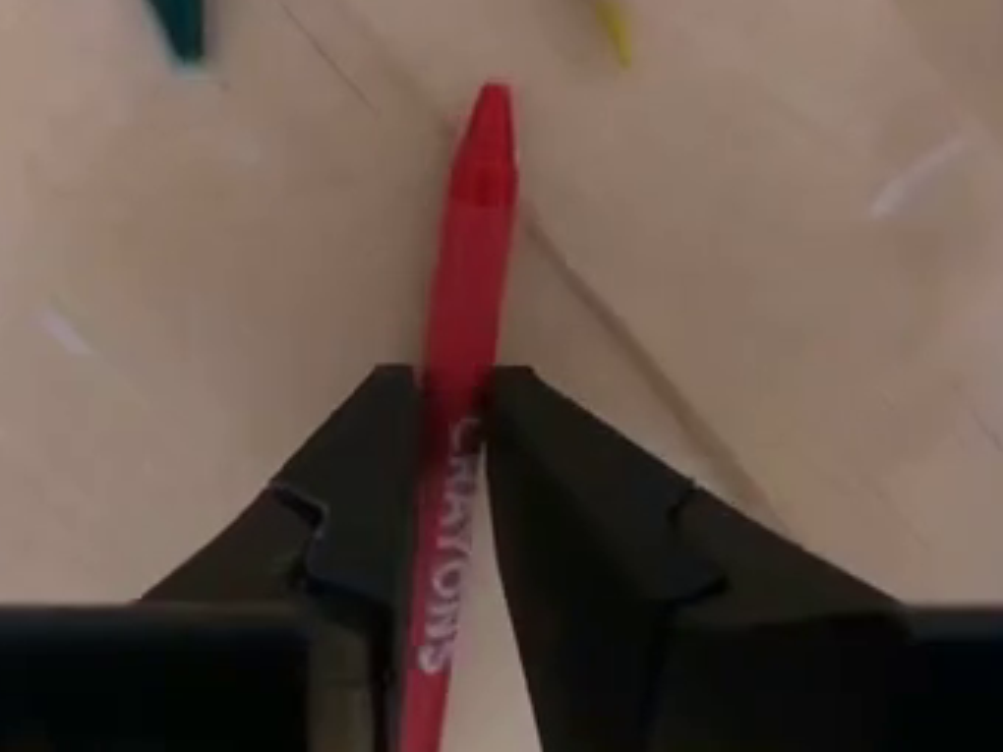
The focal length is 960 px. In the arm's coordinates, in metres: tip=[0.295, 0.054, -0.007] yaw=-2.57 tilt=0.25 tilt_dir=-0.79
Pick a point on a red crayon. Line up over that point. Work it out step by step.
Red crayon: at (461, 337)
Spot straight below the gripper: (463, 394)
Offset right in the image ~ -0.001 m
Offset up in the image ~ 0.008 m
Image right, in the arm's axes = (cos(yaw), sin(yaw)) = (cos(-2.57), sin(-2.57)) = (-0.841, -0.541)
Image up, in the arm's axes = (-sin(yaw), cos(yaw)) = (0.541, -0.841)
Move = offset right * image right + offset up * image up = -0.001 * (-0.841, -0.541) + 0.008 * (0.541, -0.841) = (0.005, -0.006) m
Goal = tip + move = (0.295, 0.054) + (0.005, -0.006) = (0.300, 0.048) m
Distance to move = sqrt(0.005**2 + (-0.006)**2) = 0.008 m
Already lined up (within 0.02 m)? 0.008 < 0.02, so yes
